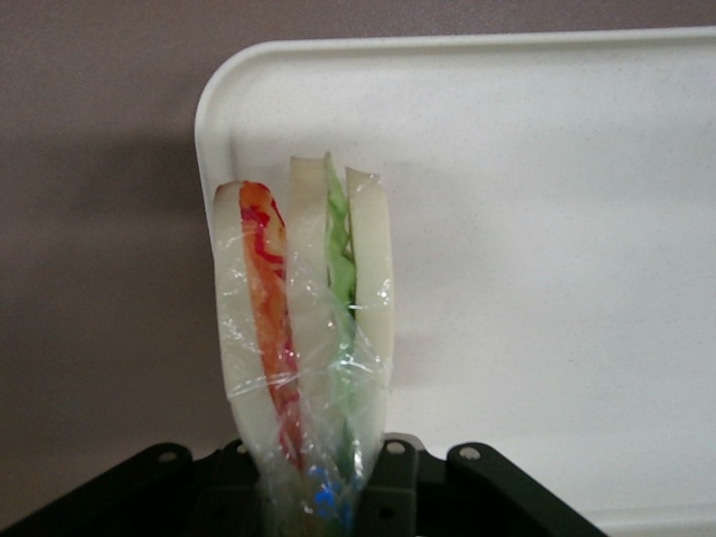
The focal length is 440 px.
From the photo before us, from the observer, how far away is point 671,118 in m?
0.177

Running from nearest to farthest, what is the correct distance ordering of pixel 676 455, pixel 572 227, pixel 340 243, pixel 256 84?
pixel 340 243, pixel 256 84, pixel 572 227, pixel 676 455

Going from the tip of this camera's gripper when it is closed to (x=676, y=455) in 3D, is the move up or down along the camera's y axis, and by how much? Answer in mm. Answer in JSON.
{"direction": "down", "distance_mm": 48}

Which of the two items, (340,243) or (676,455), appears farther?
(676,455)

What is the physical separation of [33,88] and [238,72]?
0.081 meters

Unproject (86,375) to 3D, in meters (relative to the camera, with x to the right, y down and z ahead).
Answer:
(-0.133, 0.049, 0.208)

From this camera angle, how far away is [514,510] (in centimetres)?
9.3

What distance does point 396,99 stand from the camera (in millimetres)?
170

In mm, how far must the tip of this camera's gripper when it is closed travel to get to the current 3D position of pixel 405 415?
68

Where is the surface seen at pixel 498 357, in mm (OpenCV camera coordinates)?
(67, 41, 211)

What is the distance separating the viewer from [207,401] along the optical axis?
216 millimetres

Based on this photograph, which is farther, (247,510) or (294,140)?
(294,140)

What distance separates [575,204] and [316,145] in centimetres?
11.4

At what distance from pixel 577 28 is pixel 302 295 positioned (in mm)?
151

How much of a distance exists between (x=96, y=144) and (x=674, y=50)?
230 millimetres

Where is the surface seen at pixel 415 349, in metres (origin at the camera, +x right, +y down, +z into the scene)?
(0.026, 0.036, 0.208)

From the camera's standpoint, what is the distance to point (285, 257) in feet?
0.360

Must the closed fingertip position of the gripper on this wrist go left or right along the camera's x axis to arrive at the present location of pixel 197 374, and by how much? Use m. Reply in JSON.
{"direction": "left", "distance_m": 0.068}

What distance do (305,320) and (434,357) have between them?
11.8cm

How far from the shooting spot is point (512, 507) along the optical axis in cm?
9.3

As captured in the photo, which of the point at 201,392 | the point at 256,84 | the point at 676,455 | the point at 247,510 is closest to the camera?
the point at 247,510

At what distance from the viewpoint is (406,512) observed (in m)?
0.086

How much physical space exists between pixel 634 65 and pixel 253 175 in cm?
15.7

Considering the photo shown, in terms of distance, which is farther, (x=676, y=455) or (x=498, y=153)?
(x=676, y=455)

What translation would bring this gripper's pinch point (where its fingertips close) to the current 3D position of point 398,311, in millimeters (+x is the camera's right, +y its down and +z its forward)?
(29, -35, 37)

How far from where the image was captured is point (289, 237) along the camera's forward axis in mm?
111

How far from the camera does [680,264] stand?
0.655 feet
